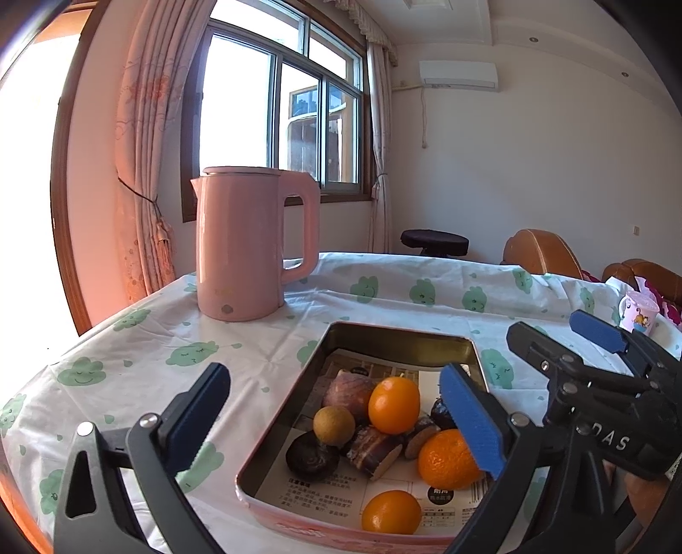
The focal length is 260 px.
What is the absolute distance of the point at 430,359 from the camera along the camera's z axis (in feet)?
0.846

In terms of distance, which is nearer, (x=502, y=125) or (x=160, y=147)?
(x=160, y=147)

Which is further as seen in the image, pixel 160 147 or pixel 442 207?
pixel 442 207

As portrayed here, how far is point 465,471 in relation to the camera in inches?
4.59

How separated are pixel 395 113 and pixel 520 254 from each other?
1.853m

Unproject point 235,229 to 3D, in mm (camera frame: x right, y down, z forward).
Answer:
(-130, -82, 321)

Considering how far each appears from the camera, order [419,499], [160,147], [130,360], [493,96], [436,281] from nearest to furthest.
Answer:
[419,499]
[130,360]
[436,281]
[160,147]
[493,96]

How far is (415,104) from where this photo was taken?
6.678 feet

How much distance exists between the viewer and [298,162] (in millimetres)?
1587

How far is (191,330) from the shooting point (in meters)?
0.317

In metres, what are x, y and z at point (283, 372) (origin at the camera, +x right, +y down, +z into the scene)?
(-0.052, 0.083, 0.256)

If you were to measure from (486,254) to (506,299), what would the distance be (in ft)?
7.244

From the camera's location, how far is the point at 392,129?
88.10 inches

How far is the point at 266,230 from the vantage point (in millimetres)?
342

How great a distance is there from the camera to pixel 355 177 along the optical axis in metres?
2.184

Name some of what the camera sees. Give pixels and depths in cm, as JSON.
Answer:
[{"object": "tin", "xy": [400, 339], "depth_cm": 25.8}, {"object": "pink kettle", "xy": [239, 242], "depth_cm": 32.8}, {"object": "cloud-print tablecloth", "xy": [140, 362], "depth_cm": 23.4}, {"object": "bumpy mandarin", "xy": [445, 464], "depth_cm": 12.3}, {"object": "small tan round fruit", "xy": [333, 426], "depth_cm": 14.2}]

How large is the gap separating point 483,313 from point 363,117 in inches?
90.53
